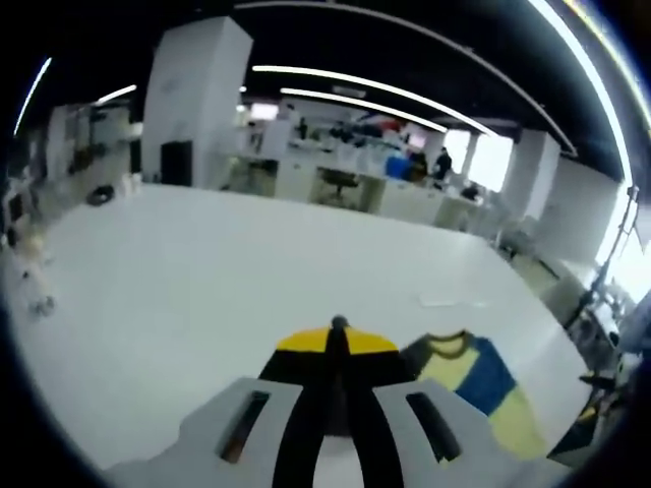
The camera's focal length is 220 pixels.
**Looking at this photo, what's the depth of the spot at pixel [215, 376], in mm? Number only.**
258

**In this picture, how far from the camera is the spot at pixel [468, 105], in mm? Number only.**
3458

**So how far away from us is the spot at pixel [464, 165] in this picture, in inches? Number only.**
200.7

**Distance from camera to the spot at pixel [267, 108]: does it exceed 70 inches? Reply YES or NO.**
YES.

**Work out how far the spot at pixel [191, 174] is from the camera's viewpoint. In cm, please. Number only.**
202.0

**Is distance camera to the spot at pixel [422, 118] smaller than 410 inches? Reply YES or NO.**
YES.

